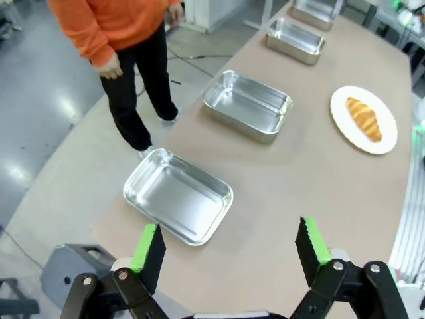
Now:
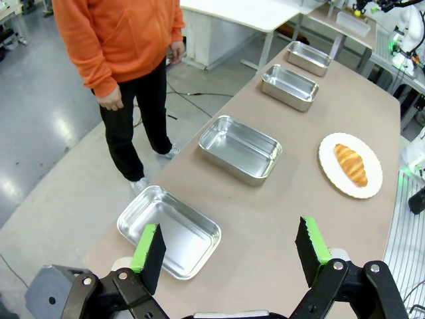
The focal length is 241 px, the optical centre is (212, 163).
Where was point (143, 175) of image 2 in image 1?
[150, 143]
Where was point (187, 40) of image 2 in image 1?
[185, 4]
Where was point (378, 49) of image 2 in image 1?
[383, 7]
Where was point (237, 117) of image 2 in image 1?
[242, 72]
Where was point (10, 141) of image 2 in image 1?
[14, 126]
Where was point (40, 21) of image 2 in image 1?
[33, 5]
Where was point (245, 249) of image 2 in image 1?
[259, 209]
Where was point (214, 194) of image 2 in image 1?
[224, 153]
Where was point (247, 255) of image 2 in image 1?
[262, 216]
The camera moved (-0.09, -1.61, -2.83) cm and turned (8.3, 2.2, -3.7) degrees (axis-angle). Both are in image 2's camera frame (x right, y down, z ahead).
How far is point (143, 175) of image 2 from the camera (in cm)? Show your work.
Match in image 1: (150, 143)
Lens distortion: small
Without the rotation = (150, 143) rotated by (-8.3, -2.2, 3.7) degrees = (141, 174)
Shift in x = 141 - 143 = -2 px, too small to triangulate
Depth by eye: about 148.1 cm
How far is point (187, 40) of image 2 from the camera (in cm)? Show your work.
Match in image 1: (185, 4)
Lens distortion: too large to triangulate
Depth by eye: about 210.0 cm
